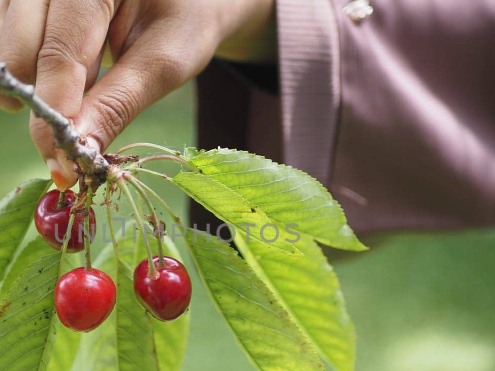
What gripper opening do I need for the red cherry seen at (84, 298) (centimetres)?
2.0 centimetres
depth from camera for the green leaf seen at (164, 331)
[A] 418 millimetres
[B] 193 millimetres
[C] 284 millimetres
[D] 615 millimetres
A
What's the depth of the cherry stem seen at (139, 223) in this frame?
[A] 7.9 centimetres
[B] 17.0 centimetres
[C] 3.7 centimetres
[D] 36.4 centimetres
D
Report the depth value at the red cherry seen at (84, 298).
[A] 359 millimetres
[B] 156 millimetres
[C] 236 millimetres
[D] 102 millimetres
A
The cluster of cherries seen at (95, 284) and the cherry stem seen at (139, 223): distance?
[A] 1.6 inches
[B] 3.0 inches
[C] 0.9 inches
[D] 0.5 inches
C
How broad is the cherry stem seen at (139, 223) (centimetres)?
0.2 centimetres
